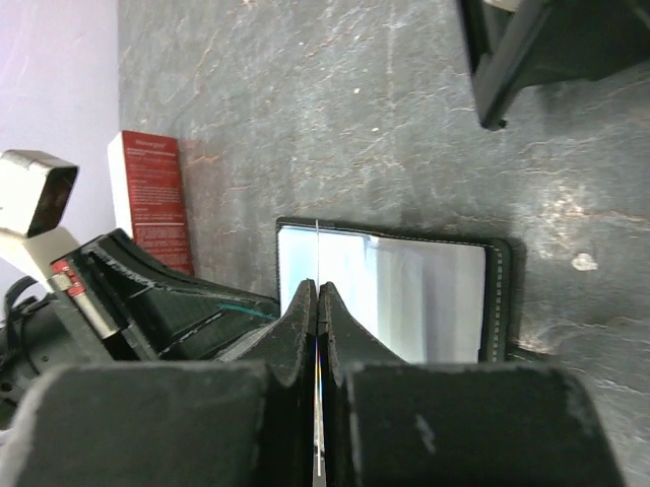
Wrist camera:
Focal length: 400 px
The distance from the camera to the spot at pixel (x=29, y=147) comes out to 23.1 inches.
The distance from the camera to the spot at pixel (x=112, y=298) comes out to 8.9 inches.
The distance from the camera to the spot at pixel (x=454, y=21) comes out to 6.5 inches.
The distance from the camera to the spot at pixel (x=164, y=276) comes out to 9.8 inches.
